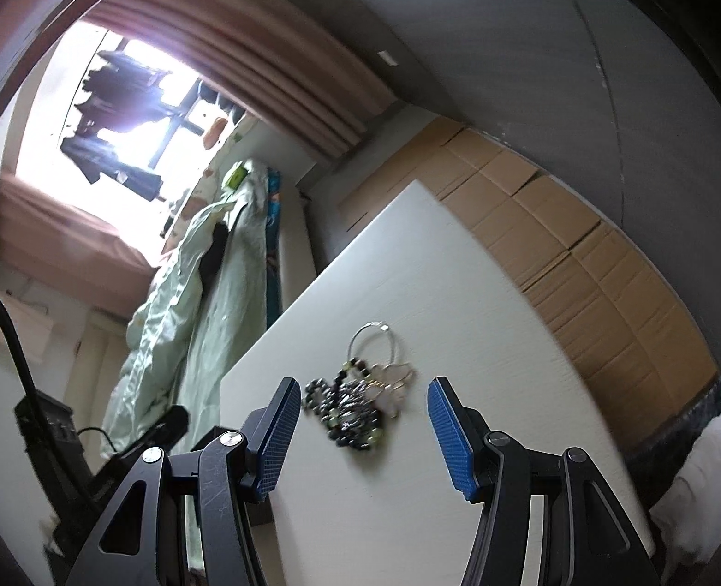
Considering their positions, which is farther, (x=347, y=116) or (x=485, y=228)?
(x=347, y=116)

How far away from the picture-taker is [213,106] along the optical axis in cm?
180.3

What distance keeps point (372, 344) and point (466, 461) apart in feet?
0.532

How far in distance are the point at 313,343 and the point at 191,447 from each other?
41.8 cm

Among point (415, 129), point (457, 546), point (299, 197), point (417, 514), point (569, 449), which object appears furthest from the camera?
point (299, 197)

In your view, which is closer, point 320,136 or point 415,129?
point 415,129

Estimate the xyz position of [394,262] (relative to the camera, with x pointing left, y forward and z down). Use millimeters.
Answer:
(-30, 249, -27)

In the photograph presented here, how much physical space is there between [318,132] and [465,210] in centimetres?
96.9

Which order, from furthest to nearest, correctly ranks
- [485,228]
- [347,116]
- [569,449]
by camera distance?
1. [347,116]
2. [485,228]
3. [569,449]

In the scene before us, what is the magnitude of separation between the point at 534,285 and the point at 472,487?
0.605m

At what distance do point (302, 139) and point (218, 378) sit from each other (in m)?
1.316

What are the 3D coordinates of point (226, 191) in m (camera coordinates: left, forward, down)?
(0.630, 1.183, -0.490)

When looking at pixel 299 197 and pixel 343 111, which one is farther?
pixel 299 197

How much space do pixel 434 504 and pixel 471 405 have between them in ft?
0.220

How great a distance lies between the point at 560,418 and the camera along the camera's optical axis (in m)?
0.108

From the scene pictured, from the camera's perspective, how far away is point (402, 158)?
113.3 cm

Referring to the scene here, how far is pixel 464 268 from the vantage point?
0.630 ft

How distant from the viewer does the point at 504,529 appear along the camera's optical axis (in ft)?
0.130

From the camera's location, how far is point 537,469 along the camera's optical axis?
0.198 feet

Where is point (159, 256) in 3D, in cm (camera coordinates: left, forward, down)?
(143.3, 166.0, -28.4)

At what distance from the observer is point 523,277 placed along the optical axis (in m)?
0.575

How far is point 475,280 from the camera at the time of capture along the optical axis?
7.16 inches

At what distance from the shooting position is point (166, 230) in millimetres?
1945
